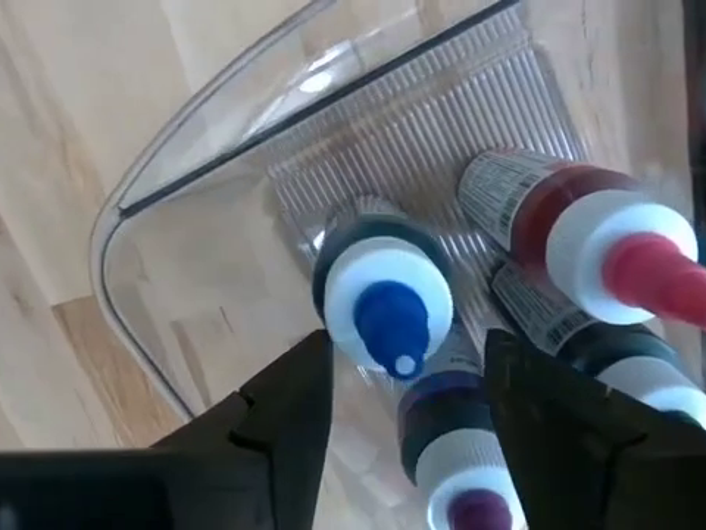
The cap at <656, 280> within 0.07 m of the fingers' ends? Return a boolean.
true
